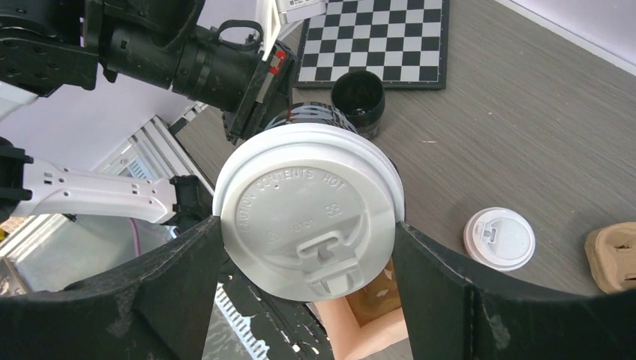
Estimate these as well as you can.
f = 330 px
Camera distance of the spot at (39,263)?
74.6cm.
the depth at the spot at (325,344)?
55.4cm.
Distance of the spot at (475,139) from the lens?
60.0cm.
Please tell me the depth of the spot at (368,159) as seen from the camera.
13.3cm.
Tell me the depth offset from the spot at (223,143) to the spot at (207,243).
-60.8cm.
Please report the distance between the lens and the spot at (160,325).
8.2cm.
